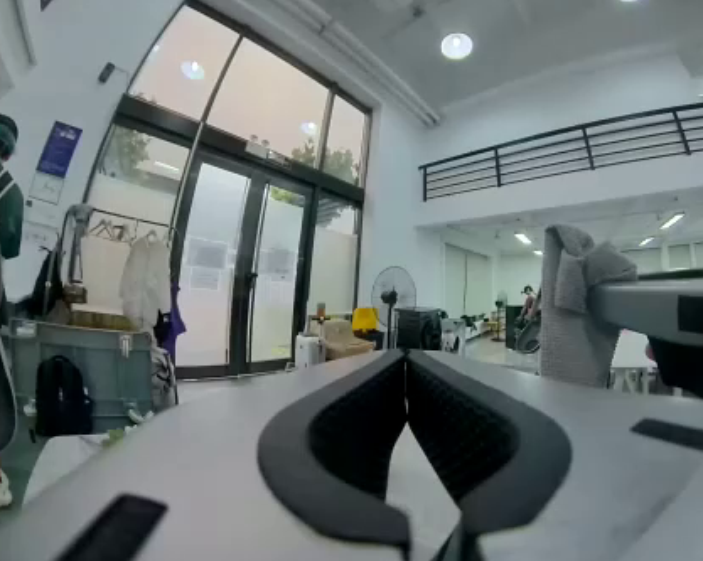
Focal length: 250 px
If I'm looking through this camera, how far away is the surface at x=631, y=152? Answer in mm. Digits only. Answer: 1900
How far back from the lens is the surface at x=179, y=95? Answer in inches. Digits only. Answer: 87.0
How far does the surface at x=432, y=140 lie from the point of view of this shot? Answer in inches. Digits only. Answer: 179.7
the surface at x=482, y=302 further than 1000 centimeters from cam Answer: No.
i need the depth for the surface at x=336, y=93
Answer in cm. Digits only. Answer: 365.6
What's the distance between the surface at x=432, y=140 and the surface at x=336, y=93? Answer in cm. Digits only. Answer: 220.9
